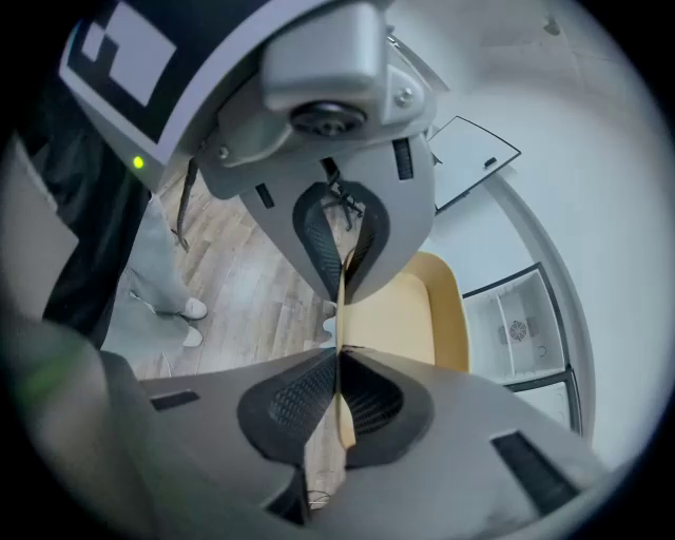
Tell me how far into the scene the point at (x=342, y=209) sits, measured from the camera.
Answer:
211.6 centimetres.
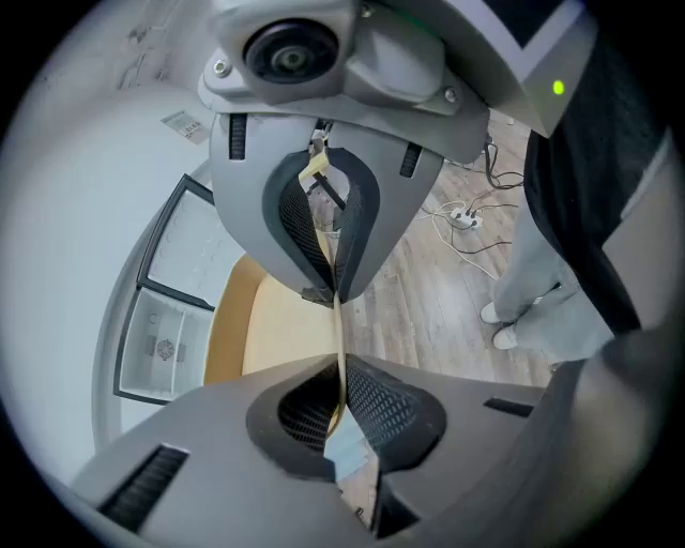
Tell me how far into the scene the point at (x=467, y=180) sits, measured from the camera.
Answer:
105.1 centimetres.
